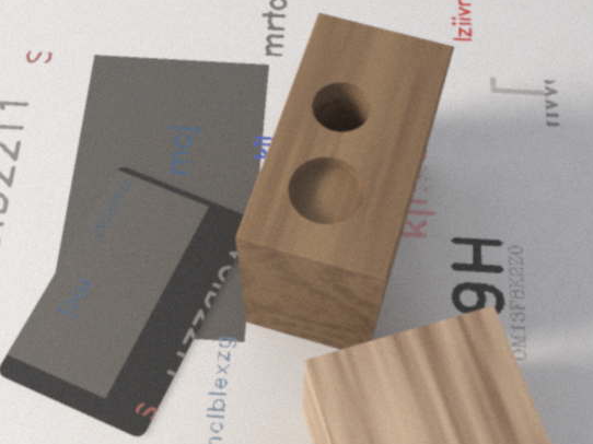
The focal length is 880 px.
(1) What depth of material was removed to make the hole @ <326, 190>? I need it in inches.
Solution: 0.2 inches
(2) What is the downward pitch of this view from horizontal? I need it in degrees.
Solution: 63°
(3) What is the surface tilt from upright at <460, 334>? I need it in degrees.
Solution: 90°
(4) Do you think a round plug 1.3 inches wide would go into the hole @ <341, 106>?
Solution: no
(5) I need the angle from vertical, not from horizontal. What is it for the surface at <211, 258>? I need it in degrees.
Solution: 90°
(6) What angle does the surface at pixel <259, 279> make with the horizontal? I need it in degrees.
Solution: 90°
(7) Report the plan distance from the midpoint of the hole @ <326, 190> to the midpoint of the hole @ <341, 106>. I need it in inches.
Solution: 1.1 inches
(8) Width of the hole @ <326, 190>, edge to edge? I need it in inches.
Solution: 0.8 inches
